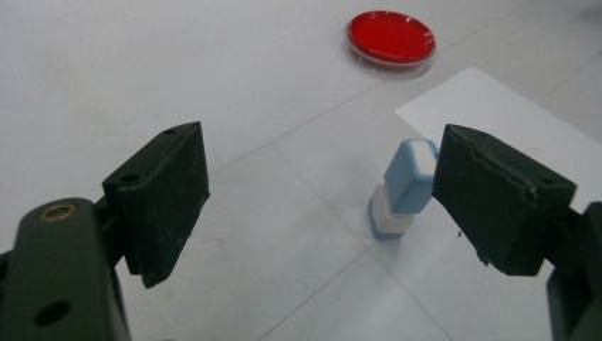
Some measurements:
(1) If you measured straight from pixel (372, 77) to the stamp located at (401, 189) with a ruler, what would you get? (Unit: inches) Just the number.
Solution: 5.7
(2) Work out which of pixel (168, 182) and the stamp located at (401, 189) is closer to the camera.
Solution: pixel (168, 182)
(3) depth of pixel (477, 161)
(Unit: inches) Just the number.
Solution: 3.3
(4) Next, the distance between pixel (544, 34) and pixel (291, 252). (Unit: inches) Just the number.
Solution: 13.6
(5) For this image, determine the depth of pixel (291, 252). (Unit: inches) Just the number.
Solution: 6.4
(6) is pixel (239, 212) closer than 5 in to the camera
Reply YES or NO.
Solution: NO
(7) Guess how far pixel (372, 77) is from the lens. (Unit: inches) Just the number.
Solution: 10.0
